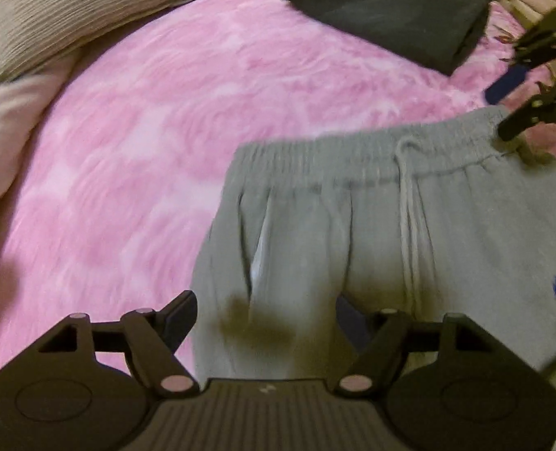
**Question:** Which one is more in the foreground, the spot at pixel (163, 366) or the spot at pixel (377, 301)?
**Answer:** The spot at pixel (163, 366), by the look of it.

**Question:** How far is the fluffy pink blanket at (145, 126) from where the picture was taken? No need to be exact.
**Answer:** It's roughly 11 inches from the lens.

**Question:** How long would a straight line from the folded dark garment at (391, 12) to the grey ribbed pillow at (51, 17) be? No need to be exact.
**Answer:** ~18 inches

**Question:** how about the grey ribbed pillow at (51, 17), is it farther than 5 inches from the camera
Return a boolean.
**Answer:** True

**Question:** Distance of the spot at pixel (472, 287) from the lens? No need to be exact.
**Answer:** Depth: 7 inches.

**Question:** From where this photo was taken, how far away is the spot at pixel (211, 108)? No need to be exact.
**Answer:** Close to 11 inches.

**Question:** depth from camera for the spot at pixel (214, 21)
No need to be exact.
**Answer:** 15 inches.

**Question:** From where this photo was taken, how far away is the folded dark garment at (391, 12)? No need to be exact.
**Answer:** 13 inches or so.

